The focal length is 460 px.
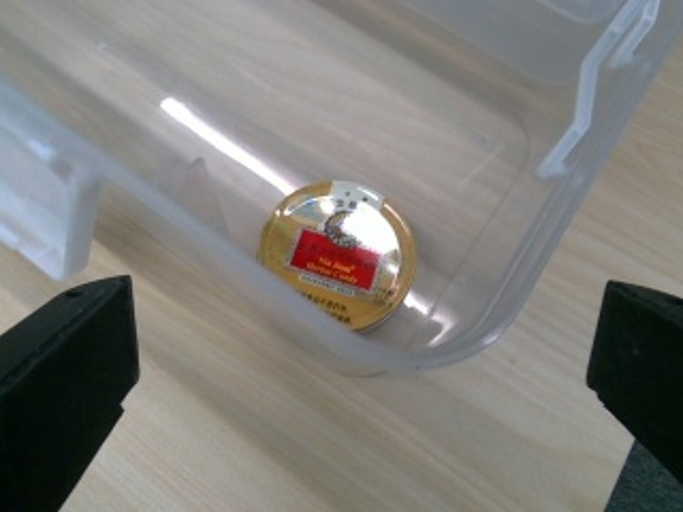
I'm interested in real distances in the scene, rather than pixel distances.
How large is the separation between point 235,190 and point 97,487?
5.85 inches

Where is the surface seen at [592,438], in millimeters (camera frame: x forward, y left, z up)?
(218, -114, -84)

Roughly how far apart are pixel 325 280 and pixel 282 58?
0.15m

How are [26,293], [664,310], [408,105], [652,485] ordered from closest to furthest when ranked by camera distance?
[664,310], [26,293], [408,105], [652,485]

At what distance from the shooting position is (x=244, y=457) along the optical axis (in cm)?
19.7

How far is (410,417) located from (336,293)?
67 millimetres

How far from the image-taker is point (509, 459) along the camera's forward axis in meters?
0.21

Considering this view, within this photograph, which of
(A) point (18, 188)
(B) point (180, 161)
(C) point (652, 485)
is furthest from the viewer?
(C) point (652, 485)

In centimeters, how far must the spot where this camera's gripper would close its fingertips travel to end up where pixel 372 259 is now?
9.5

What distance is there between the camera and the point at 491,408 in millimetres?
216

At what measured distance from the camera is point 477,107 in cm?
27.1

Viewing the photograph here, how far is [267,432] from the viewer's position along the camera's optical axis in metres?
0.20

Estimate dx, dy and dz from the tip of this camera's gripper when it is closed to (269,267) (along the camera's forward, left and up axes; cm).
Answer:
(8.9, 3.4, 0.3)

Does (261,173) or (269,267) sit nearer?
(269,267)

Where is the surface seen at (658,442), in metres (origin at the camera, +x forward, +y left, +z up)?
(0.080, -0.053, -0.031)

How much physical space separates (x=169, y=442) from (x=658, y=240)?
0.875ft

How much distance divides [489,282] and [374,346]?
6.8cm

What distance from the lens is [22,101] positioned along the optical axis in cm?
13.1

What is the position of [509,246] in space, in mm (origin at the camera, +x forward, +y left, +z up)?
(245, -86, 5)

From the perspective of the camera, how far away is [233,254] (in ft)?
0.74

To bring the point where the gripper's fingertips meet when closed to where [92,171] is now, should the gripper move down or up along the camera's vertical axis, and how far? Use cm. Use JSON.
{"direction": "up", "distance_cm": 3.5}

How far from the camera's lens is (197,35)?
269mm

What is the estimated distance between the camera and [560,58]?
29.0cm

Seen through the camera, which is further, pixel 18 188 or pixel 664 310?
pixel 18 188

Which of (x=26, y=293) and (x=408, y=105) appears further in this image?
(x=408, y=105)

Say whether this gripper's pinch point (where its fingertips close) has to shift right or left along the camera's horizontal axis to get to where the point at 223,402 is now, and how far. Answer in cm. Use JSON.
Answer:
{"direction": "left", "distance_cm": 5.5}

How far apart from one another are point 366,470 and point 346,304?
0.07m
